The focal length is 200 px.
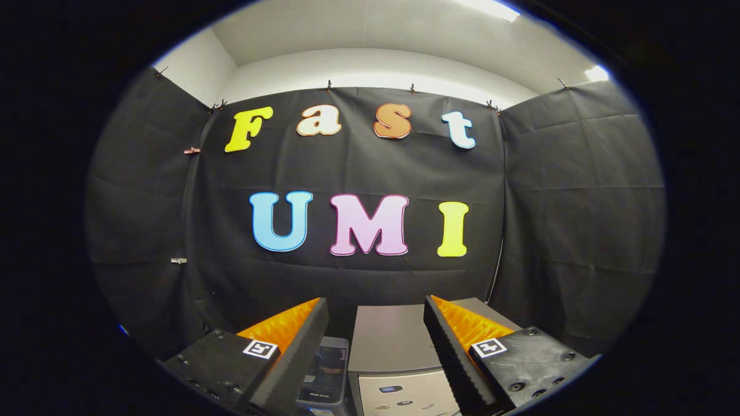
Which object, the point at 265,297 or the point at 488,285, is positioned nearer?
the point at 265,297

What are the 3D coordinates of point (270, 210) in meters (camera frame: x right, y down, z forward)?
(-0.475, 0.005, 0.884)

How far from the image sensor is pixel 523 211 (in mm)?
838

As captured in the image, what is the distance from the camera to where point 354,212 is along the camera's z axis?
0.908 meters

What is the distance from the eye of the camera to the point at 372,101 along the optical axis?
99.2cm

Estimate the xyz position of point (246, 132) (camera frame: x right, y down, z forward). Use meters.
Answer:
(-0.724, -0.522, 0.944)

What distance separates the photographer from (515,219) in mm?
888

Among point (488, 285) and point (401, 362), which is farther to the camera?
point (488, 285)

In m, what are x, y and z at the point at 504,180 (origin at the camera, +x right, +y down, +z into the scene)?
(0.776, -0.197, 0.978)

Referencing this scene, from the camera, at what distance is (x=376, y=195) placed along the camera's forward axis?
36.45 inches

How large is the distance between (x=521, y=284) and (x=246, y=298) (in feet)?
4.715

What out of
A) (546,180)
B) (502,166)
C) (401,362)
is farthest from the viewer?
(502,166)

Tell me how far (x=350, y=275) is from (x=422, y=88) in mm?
1319

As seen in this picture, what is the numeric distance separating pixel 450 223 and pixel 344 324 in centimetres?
76.2

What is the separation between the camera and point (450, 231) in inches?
35.97

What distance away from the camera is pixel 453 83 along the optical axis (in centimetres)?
106.7

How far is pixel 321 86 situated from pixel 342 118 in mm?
371

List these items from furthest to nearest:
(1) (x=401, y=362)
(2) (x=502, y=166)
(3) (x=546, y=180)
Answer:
1. (2) (x=502, y=166)
2. (3) (x=546, y=180)
3. (1) (x=401, y=362)

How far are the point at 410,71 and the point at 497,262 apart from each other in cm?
151.4

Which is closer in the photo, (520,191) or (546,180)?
(546,180)

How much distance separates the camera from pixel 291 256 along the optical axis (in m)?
0.852

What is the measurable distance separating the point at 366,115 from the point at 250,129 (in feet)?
2.223

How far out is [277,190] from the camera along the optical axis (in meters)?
0.902
